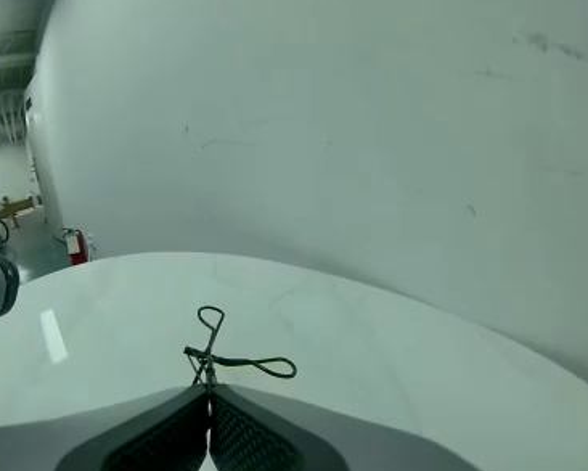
Is the spot at column 15, row 397 farther from the camera than the spot at column 44, row 248?
a) No b) Yes
a
Can you measure the spot at column 323, row 203 to the spot at column 44, row 248?
a) 331.0 cm b) 192.5 cm
a
depth from camera for the spot at column 204, row 214
a) 33.8 cm b) 50.2 cm c) 22.8 cm d) 15.4 cm
b
Check whether the distance from the camera to the spot at column 52, row 200 exceeds 80 cm.
a) Yes b) No
a
What distance is the spot at column 323, row 203 from the camera at?
a) 35.8 cm b) 59.0 cm
a
Please tell me the depth of the spot at column 29, row 253 as seen from the camera.
a) 170.9 cm b) 113.9 cm c) 75.9 cm d) 256.4 cm
a
So how far away from us is the spot at column 339, row 143 in this picture?
a) 19.9 cm b) 53.6 cm c) 88.0 cm d) 32.7 cm
d
